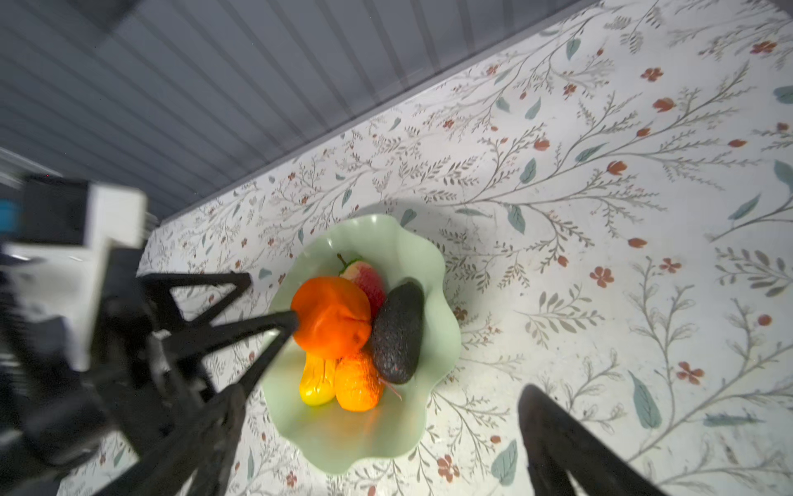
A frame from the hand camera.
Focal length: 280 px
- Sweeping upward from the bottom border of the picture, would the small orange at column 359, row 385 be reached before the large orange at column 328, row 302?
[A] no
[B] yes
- [B]
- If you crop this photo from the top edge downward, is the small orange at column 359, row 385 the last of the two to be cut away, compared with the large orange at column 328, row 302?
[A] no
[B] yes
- [B]
